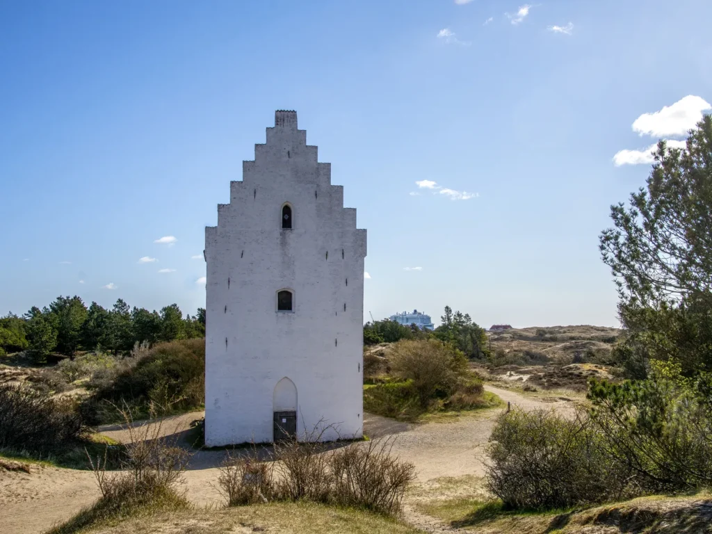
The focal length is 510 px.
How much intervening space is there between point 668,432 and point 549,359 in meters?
45.9

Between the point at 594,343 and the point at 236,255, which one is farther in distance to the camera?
the point at 594,343

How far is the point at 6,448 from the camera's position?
45.6 feet

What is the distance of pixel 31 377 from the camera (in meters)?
29.7

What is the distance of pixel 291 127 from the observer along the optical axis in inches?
786

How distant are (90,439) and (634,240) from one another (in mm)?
17515

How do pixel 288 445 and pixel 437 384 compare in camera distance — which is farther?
pixel 437 384

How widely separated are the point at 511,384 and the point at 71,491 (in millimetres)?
30796

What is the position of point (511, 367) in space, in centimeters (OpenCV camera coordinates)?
(1383, 894, 4569)

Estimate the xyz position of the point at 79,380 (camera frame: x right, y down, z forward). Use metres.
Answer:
(-18.07, 7.43, 33.56)

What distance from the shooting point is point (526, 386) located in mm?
34750

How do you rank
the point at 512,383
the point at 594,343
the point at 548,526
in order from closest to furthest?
the point at 548,526 → the point at 512,383 → the point at 594,343

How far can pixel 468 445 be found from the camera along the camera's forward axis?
18750mm

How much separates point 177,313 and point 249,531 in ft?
134

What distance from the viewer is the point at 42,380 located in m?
29.2

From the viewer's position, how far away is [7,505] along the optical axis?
1105 cm

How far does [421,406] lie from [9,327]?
48825 millimetres

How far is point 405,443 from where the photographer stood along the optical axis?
19062 millimetres

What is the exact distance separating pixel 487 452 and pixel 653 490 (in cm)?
520

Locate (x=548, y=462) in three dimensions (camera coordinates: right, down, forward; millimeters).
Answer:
(3781, 3836, 10094)

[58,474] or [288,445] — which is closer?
[288,445]

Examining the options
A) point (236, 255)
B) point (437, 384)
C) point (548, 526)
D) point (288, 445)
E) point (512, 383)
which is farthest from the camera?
point (512, 383)

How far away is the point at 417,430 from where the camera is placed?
21.1m
